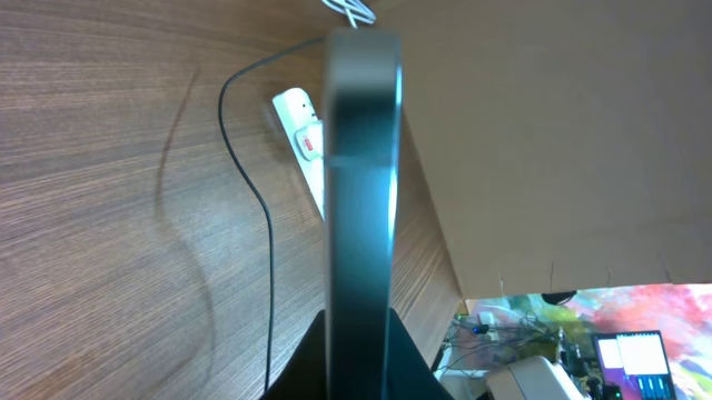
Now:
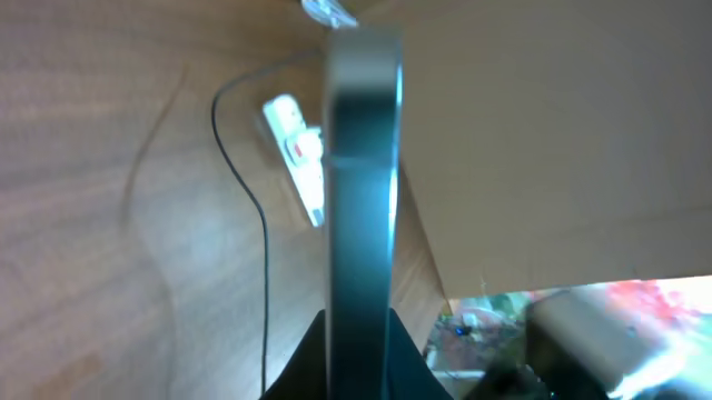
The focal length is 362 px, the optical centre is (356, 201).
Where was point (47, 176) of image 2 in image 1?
[43, 168]
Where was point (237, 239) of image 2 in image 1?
[243, 235]
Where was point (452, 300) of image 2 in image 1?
[468, 299]
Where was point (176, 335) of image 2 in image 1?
[177, 334]
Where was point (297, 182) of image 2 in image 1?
[308, 177]
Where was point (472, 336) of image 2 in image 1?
[488, 334]
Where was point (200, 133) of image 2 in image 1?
[206, 126]
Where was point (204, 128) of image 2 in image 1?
[210, 120]
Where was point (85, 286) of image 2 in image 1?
[82, 282]
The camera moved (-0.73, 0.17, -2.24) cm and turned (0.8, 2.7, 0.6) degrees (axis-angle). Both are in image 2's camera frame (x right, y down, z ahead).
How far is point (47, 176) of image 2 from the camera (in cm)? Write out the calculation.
Match in image 1: (43, 168)
Lens distortion: small
With the camera's turn undone = (43, 168) rotated by (-0.8, -2.7, -0.6) degrees = (12, 175)
Disparity in x = 12 - 47 = -35 px
Pixels from centre = 12 - 356 = -344 px
Depth = (focal length * move right - pixels from centre * move ahead) / disparity = (362 * (-0.73) - (-344) * (-2.24)) / (-35) = (-264.26 - 770.56) / (-35) = -1034.82 / (-35) = 29.6 cm
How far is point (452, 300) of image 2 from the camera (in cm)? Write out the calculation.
Match in image 1: (468, 299)
Lens distortion: small
With the camera's turn undone = (468, 299) rotated by (-0.8, -2.7, -0.6) degrees = (451, 302)
Disparity in y = 302 - 300 = 2 px, too small to triangulate
Estimated depth: about 100.1 cm
